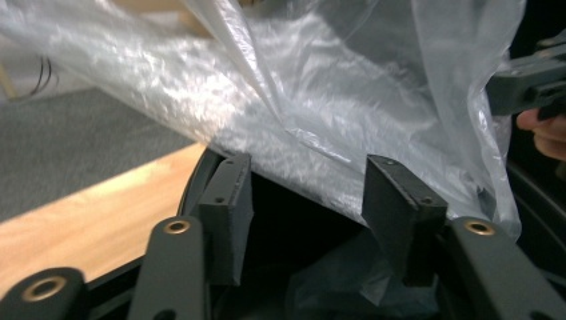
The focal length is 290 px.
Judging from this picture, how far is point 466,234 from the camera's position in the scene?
6.3cm

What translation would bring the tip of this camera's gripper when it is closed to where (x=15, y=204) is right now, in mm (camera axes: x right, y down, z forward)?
(-918, 149, 866)

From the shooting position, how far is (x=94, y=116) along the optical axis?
1.33m

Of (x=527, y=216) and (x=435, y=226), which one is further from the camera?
(x=527, y=216)

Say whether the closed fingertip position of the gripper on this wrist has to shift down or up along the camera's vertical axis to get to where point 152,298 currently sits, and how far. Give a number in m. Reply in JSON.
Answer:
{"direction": "down", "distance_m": 0.017}

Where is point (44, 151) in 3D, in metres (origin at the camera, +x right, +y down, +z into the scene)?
(-0.941, -0.031, 1.139)

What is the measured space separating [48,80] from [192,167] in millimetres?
1409

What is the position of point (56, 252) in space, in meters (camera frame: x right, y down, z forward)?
(-0.262, 0.109, 0.334)

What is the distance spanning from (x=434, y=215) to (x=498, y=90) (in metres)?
0.12

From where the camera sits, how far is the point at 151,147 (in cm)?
129.2

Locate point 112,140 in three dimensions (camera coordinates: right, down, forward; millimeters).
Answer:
(-740, -82, 1262)

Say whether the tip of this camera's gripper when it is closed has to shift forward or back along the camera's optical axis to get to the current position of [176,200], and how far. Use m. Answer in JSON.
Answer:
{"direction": "forward", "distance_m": 0.309}

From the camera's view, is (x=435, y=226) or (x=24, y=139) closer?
(x=435, y=226)

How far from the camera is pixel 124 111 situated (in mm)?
1397

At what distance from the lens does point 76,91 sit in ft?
4.60

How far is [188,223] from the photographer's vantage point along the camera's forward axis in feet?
0.23

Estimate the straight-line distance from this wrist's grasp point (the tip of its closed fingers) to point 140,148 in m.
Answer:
1.32

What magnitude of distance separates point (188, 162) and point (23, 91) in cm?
136.4

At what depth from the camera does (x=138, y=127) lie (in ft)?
4.43

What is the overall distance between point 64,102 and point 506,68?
5.415ft

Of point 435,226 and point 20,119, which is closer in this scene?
point 435,226

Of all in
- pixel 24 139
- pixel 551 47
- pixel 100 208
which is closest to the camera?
pixel 551 47

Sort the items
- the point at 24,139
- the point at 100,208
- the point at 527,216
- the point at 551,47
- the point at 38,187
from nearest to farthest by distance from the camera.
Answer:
the point at 551,47
the point at 527,216
the point at 100,208
the point at 38,187
the point at 24,139

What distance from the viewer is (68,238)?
348 mm

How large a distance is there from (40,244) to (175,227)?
0.38m

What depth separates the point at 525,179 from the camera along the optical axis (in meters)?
0.21
